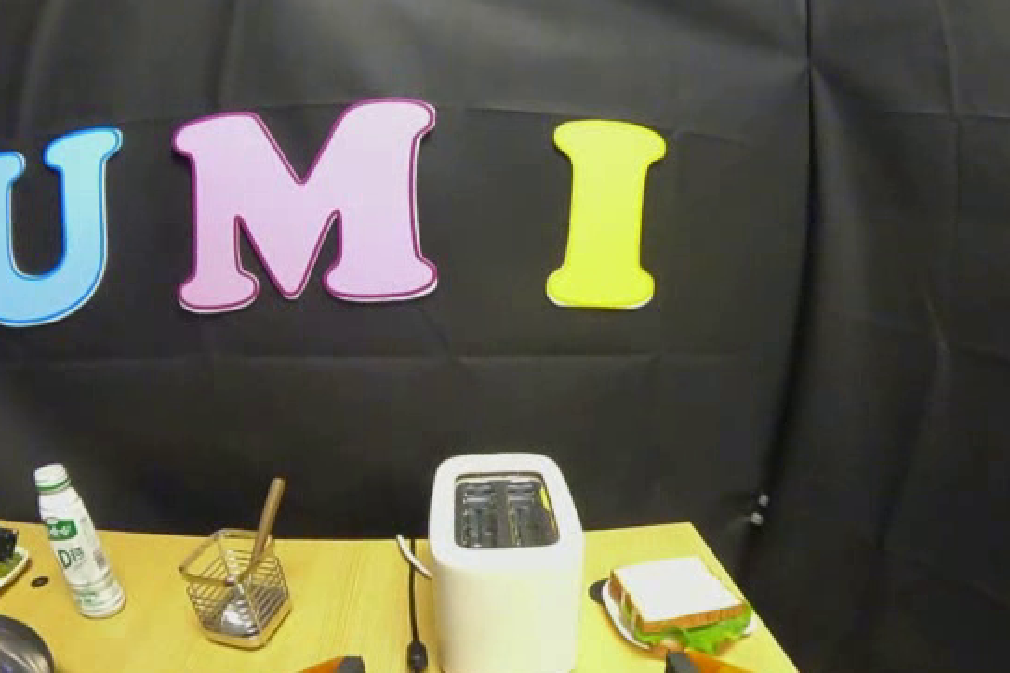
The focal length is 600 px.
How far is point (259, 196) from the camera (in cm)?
72.5
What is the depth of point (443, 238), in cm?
79.2
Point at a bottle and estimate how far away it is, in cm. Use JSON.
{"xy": [77, 541], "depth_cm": 49.6}
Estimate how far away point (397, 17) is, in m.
0.681
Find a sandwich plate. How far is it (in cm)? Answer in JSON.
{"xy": [598, 593], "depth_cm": 61.5}
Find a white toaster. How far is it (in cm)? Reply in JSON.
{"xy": [506, 538], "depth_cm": 46.3}
